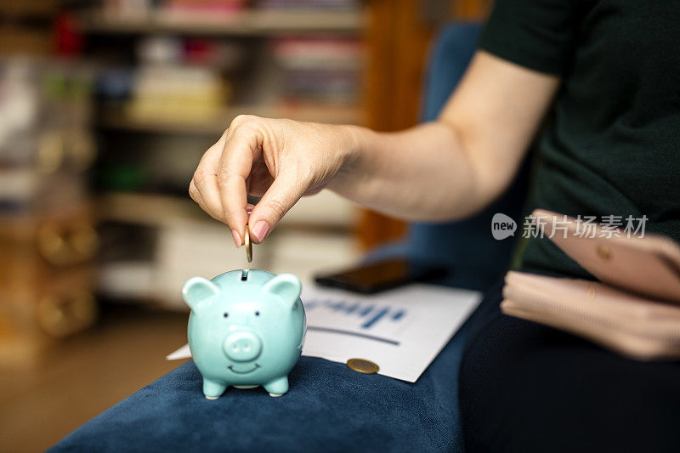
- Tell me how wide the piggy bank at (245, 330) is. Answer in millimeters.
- 81 millimeters, roughly.
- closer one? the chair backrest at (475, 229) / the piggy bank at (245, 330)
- The piggy bank sits closer.
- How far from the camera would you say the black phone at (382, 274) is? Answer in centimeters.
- Maybe 84.9 centimeters.
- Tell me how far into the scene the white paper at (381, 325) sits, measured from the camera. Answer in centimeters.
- It's 73.8 centimeters away.
